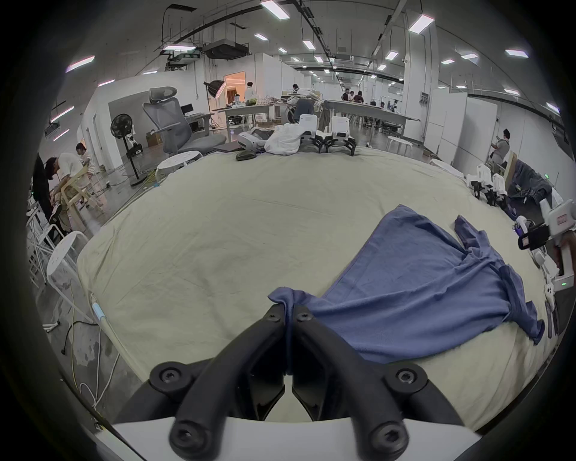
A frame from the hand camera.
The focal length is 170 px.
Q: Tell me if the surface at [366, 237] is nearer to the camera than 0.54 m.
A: Yes
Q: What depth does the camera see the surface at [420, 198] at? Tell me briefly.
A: Somewhere near 0.424 m.
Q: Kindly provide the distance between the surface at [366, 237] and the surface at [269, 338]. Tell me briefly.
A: Looks like 0.279 m.
